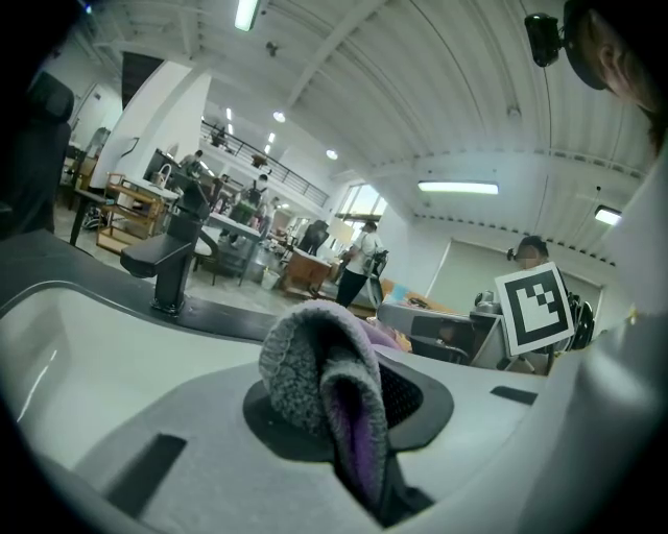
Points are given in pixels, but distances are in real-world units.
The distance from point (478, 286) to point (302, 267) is 3.57 m.
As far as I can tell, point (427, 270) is 3.61 m from the camera.
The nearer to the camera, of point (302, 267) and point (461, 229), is point (302, 267).
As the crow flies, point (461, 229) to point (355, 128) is 3.13 m.
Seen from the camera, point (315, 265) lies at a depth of 2.54 m.
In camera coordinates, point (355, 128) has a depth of 2.04 m.
